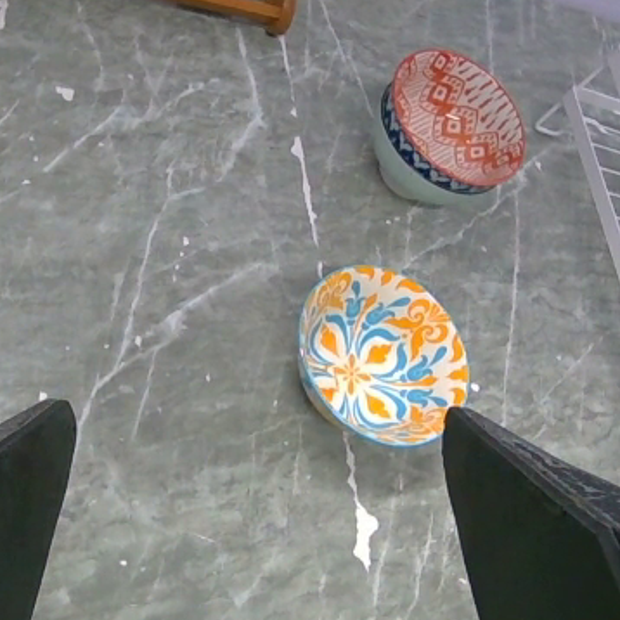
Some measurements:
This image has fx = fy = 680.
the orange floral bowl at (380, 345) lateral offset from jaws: Right 7.9 cm.
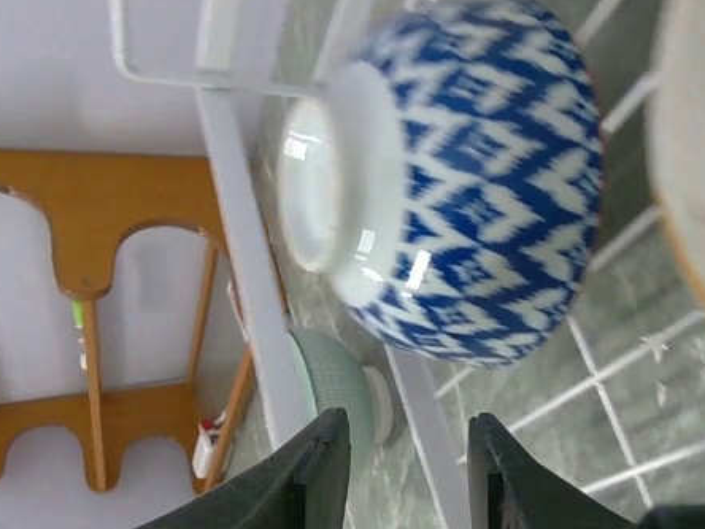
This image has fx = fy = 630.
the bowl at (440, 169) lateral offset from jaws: Right 0.5 cm.
